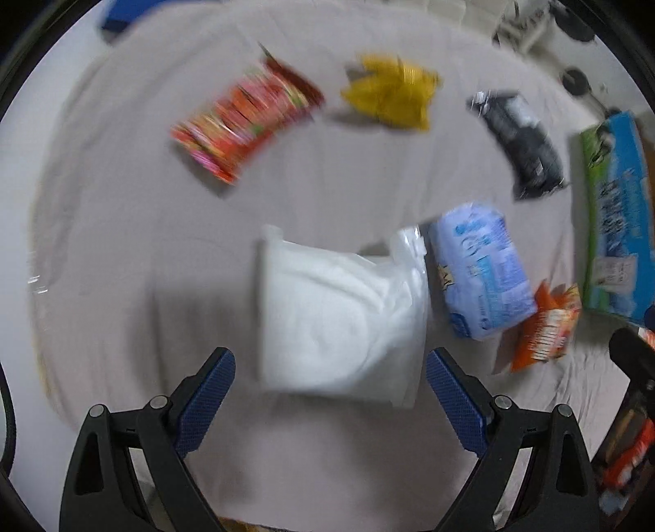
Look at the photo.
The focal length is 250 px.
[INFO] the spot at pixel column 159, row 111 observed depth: 16.8 centimeters
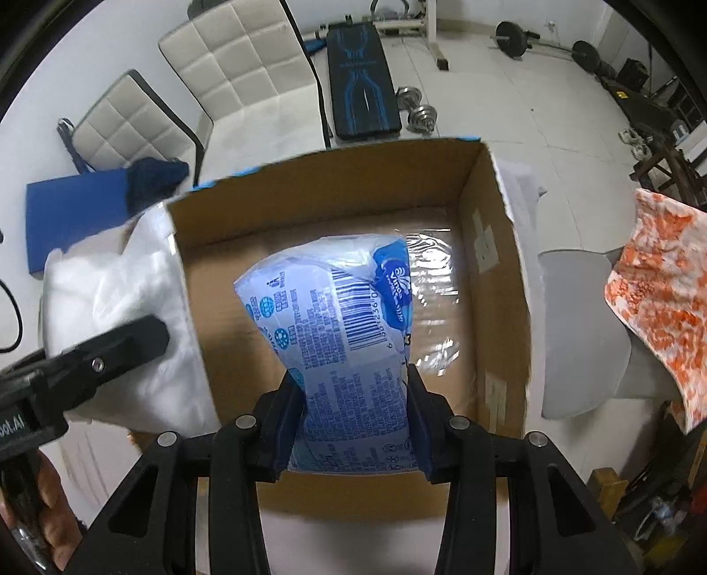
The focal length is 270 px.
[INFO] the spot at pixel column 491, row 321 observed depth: 19.4 centimeters
